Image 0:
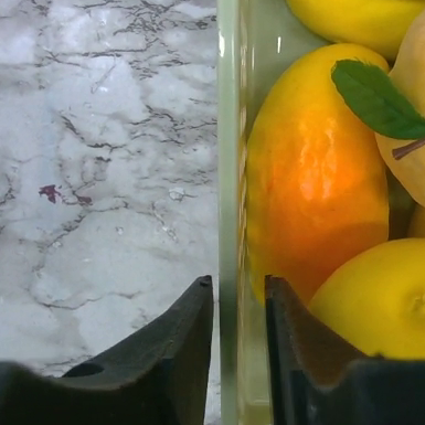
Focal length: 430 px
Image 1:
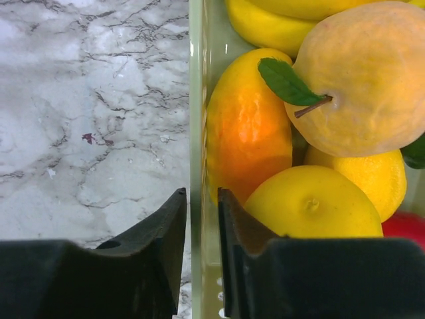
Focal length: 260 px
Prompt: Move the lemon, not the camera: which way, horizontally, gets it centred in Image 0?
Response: left

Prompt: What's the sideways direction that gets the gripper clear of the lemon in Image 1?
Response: left

